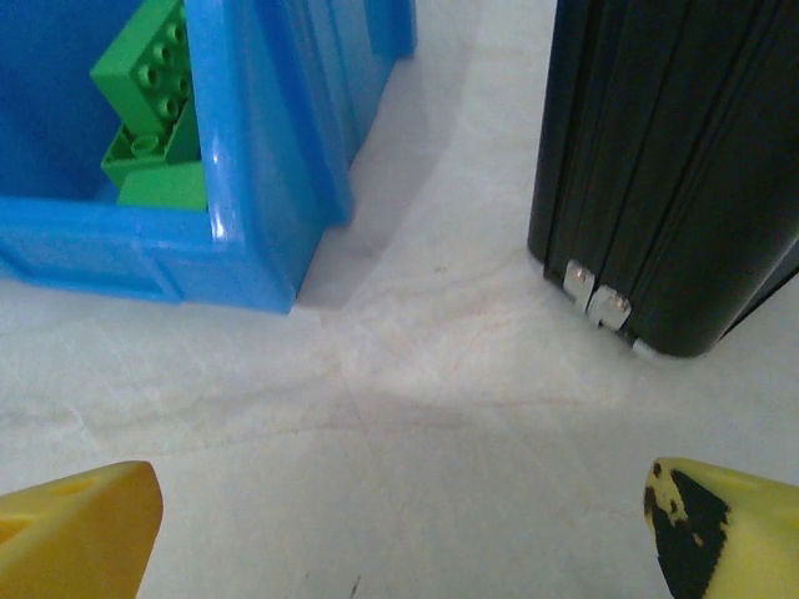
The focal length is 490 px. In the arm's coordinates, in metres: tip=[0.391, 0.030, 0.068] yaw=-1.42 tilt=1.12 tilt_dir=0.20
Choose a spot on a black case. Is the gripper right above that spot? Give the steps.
Black case: at (664, 224)
Where the gripper would land: (423, 547)
Error right in the picture ~ 0.062 m
Error up in the picture ~ 0.053 m
Picture right, in the arm's axes = (cos(yaw), sin(yaw)) = (cos(-1.42), sin(-1.42)) = (0.150, -0.989)
Picture up, in the arm's axes = (-sin(yaw), cos(yaw)) = (0.989, 0.150)
Move = error right * picture right + error up * picture up = 0.062 * (0.150, -0.989) + 0.053 * (0.989, 0.150) = (0.062, -0.053) m
Goal = tip + move = (0.391, 0.030) + (0.062, -0.053) = (0.453, -0.023) m
Distance to move = sqrt(0.062**2 + (-0.053)**2) = 0.082 m
Lined up (within 0.02 m)? 0.082 >= 0.02, so no
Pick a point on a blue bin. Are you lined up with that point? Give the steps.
Blue bin: at (290, 74)
Where the gripper would land: (423, 547)
Error right in the picture ~ -0.029 m
Error up in the picture ~ 0.111 m
Picture right, in the arm's axes = (cos(yaw), sin(yaw)) = (cos(-1.42), sin(-1.42)) = (0.150, -0.989)
Picture up, in the arm's axes = (-sin(yaw), cos(yaw)) = (0.989, 0.150)
Move = error right * picture right + error up * picture up = -0.029 * (0.150, -0.989) + 0.111 * (0.989, 0.150) = (0.105, 0.045) m
Goal = tip + move = (0.391, 0.030) + (0.105, 0.045) = (0.496, 0.075) m
Distance to move = sqrt(0.105**2 + 0.045**2) = 0.114 m
Lined up (within 0.02 m)? 0.114 >= 0.02, so no
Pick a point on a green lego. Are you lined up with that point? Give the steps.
Green lego: at (131, 152)
Where the gripper would land: (423, 547)
Error right in the picture ~ -0.131 m
Error up in the picture ~ 0.169 m
Picture right, in the arm's axes = (cos(yaw), sin(yaw)) = (cos(-1.42), sin(-1.42)) = (0.150, -0.989)
Picture up, in the arm's axes = (-sin(yaw), cos(yaw)) = (0.989, 0.150)
Move = error right * picture right + error up * picture up = -0.131 * (0.150, -0.989) + 0.169 * (0.989, 0.150) = (0.147, 0.155) m
Goal = tip + move = (0.391, 0.030) + (0.147, 0.155) = (0.538, 0.185) m
Distance to move = sqrt(0.147**2 + 0.155**2) = 0.214 m
Lined up (within 0.02 m)? 0.214 >= 0.02, so no
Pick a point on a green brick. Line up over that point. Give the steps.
Green brick: at (142, 74)
Where the gripper would land: (423, 547)
Error right in the picture ~ -0.110 m
Error up in the picture ~ 0.176 m
Picture right, in the arm's axes = (cos(yaw), sin(yaw)) = (cos(-1.42), sin(-1.42)) = (0.150, -0.989)
Picture up, in the arm's axes = (-sin(yaw), cos(yaw)) = (0.989, 0.150)
Move = error right * picture right + error up * picture up = -0.110 * (0.150, -0.989) + 0.176 * (0.989, 0.150) = (0.158, 0.135) m
Goal = tip + move = (0.391, 0.030) + (0.158, 0.135) = (0.549, 0.165) m
Distance to move = sqrt(0.158**2 + 0.135**2) = 0.208 m
Already lined up (within 0.02 m)? 0.208 >= 0.02, so no
